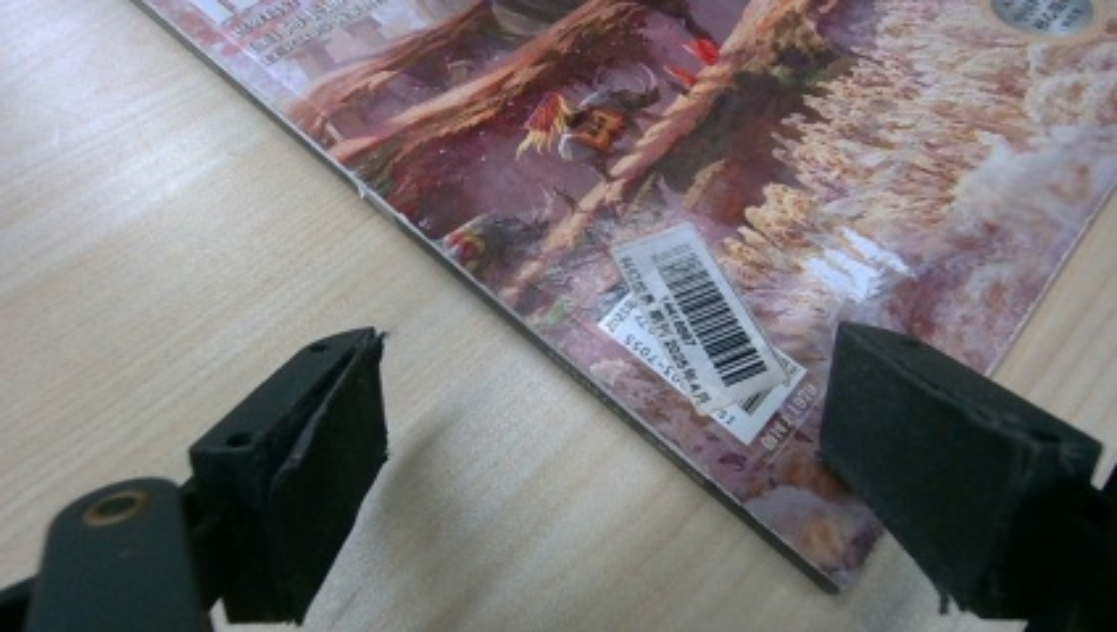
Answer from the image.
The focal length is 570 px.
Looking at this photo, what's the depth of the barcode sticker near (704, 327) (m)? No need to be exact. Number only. 0.11
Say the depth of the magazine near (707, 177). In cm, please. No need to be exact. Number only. 13
